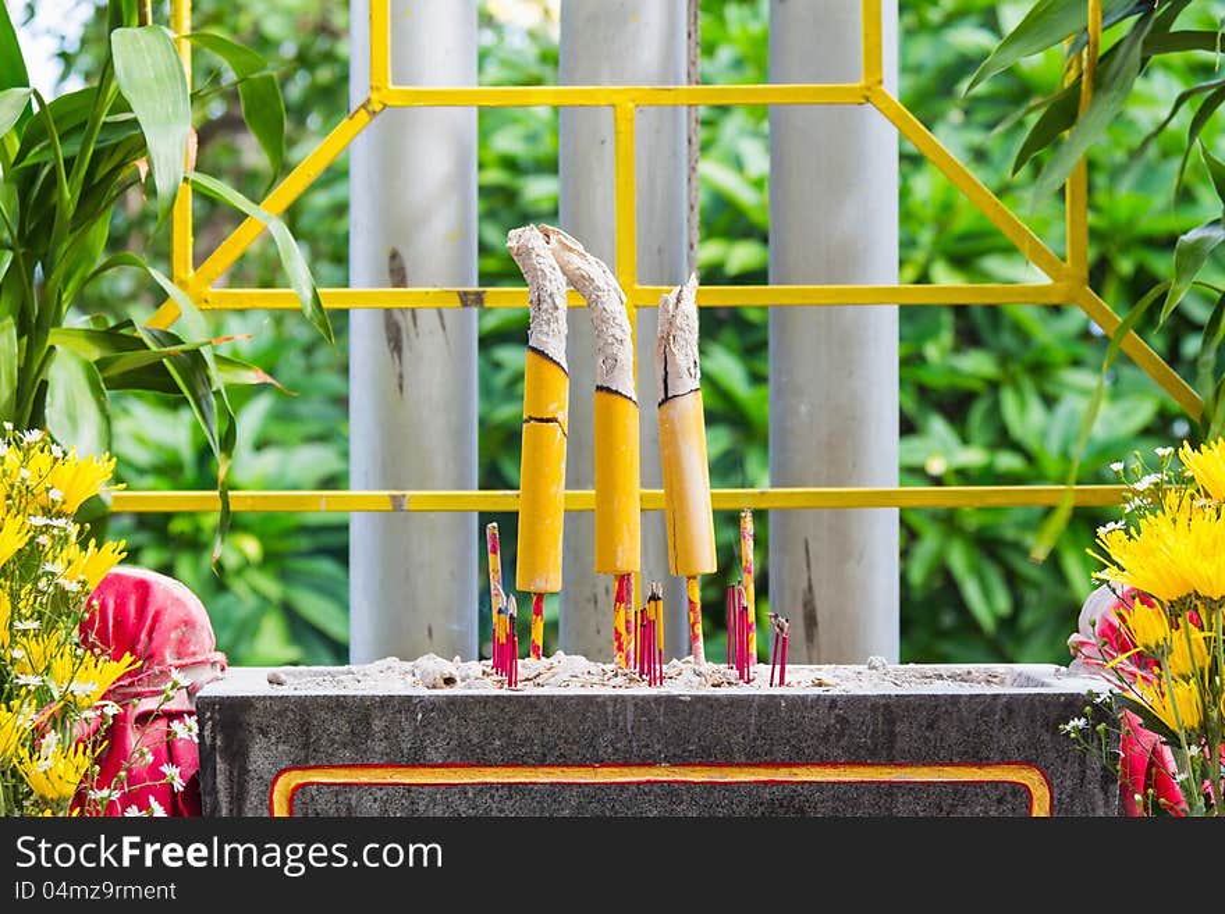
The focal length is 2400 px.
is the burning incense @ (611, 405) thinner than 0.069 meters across yes
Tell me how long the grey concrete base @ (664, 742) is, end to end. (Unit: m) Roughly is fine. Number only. 0.6
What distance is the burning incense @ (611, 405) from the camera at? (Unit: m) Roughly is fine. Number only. 1.8
